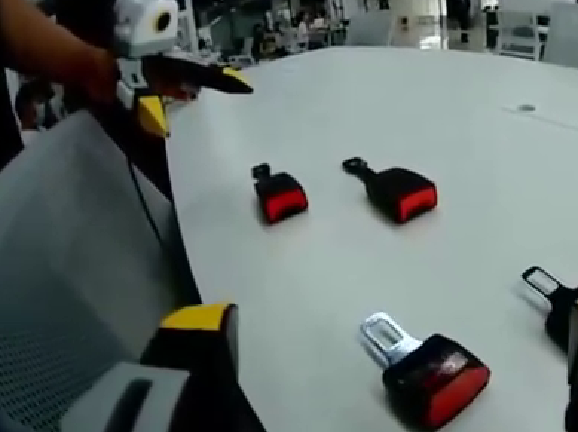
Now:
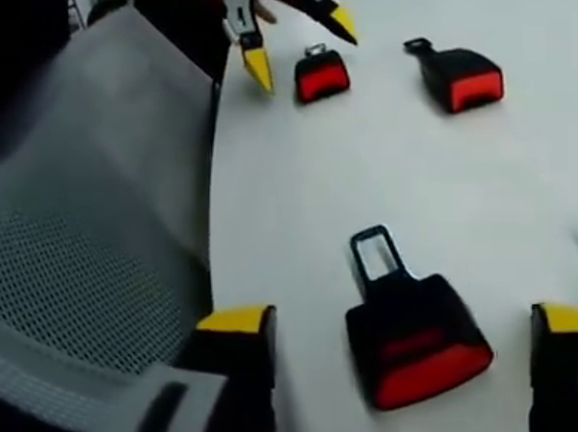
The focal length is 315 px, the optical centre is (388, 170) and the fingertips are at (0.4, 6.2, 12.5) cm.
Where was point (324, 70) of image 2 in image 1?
[285, 194]
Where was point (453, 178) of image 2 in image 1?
[416, 272]
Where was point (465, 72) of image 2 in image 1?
[406, 189]
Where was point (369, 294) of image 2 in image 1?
[389, 360]
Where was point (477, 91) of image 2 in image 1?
[418, 203]
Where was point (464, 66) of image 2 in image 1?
[403, 184]
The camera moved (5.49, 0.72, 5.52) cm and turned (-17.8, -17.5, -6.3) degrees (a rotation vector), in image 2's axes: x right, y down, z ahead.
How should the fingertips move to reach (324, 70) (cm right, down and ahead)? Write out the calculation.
Same point in image 1: (285, 194)
Lens distortion: small
Without the rotation = (285, 194) rotated by (17.8, 17.5, 6.3) degrees = (387, 89)
Disparity in x = 387 − 324 = 63 px
Pixels from centre = 387 − 388 = -1 px
Depth = (focal length × move right − pixels from centre × move ahead) ÷ disparity = (315 × 5.49 − (-1) × 5.52) ÷ 63 = (1729.35 − (-5.52)) ÷ 63 = 1734.87 ÷ 63 = 27.5 cm
Right of the camera ≈ -5.9 cm
Down from the camera ≈ -9.2 cm
From the fingertips = (right, down, depth) − fingertips = (-5.9, -9.2, 27.5) − (0.4, 6.2, 12.5) = (-6.3, -15.4, 15.0) cm
Would closing now pinch that exact spot? no
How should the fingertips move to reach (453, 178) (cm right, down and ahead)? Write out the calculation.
Same point in image 1: (416, 272)
Lens distortion: small
Without the rotation = (416, 272) rotated by (17.8, 17.5, 6.3) degrees = (509, 182)
Disparity in x = 509 − 453 = 56 px
Pixels from centre = 509 − 388 = 121 px
Depth = (focal length × move right − pixels from centre × move ahead) ÷ disparity = (315 × 5.49 − 121 × 5.52) ÷ 56 = (1729.35 − 667.92) ÷ 56 = 1061.43 ÷ 56 = 19.0 cm
Right of the camera = (x − centre x) × depth ÷ focal length = (453 − 388) × 19.0 ÷ 315 = 3.9 cm
Down from the camera = (y − centre y) × depth ÷ focal length = (178 − 170) × 19.0 ÷ 315 = 0.5 cm
From the fingertips = (right, down, depth) − fingertips = (3.9, 0.5, 19.0) − (0.4, 6.2, 12.5) = (3.5, -5.7, 6.5) cm
Would closing now pinch that exact spot? no
